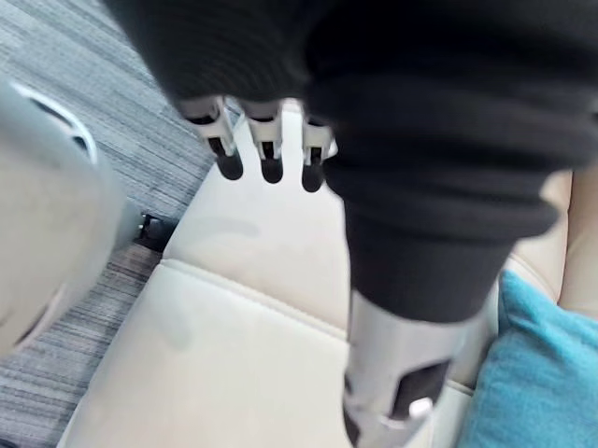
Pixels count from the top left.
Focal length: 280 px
distance camera the spot at (x=165, y=52)
I need it in cm.
Answer:
6cm
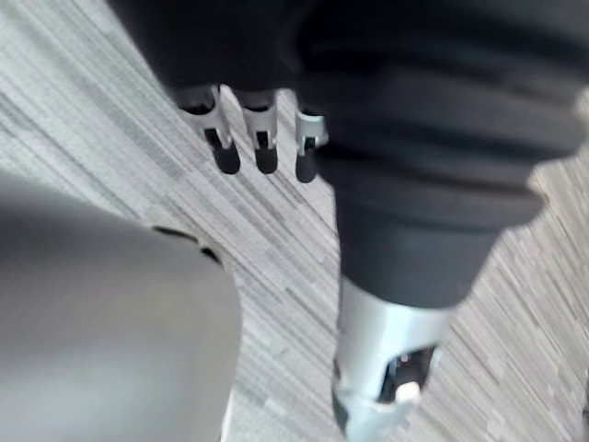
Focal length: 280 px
distance camera the spot at (x=33, y=122)
I need it in cm.
Answer:
48cm
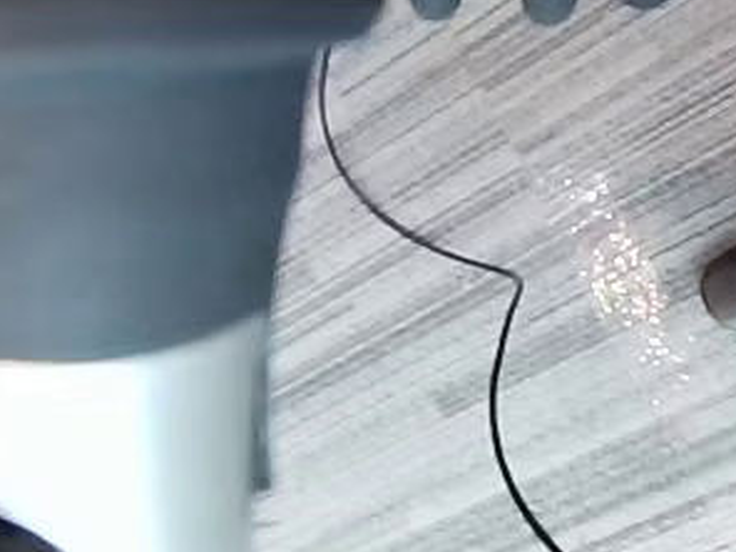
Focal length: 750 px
distance camera the spot at (x=289, y=105)
I need it in cm.
Answer:
6cm
